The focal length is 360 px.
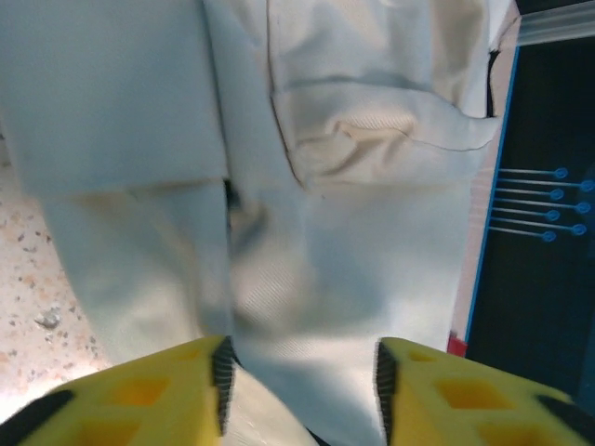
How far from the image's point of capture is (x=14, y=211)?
0.412ft

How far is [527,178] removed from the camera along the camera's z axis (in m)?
0.651

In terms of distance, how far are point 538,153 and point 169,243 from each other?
0.716 meters

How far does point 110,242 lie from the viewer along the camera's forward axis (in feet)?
0.404

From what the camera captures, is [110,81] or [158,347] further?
[158,347]

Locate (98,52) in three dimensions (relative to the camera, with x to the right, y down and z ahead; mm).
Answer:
(-58, -49, 103)

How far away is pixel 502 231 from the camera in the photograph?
67.3 centimetres

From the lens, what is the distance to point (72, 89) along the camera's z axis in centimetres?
10.4

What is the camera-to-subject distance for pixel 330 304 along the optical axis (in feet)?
0.489

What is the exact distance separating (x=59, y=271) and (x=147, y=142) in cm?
7.0

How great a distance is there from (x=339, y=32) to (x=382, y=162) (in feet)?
0.168

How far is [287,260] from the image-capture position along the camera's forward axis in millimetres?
134

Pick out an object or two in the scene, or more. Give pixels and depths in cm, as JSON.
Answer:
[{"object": "stitched pocket", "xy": [372, 138], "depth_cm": 13.9}]

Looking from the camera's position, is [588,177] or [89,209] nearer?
[89,209]

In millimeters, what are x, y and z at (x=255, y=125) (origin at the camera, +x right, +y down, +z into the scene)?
(-14, -31, 117)

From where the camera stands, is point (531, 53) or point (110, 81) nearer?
point (110, 81)

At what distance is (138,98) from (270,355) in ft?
0.338

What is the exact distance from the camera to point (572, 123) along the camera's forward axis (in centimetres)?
61.2
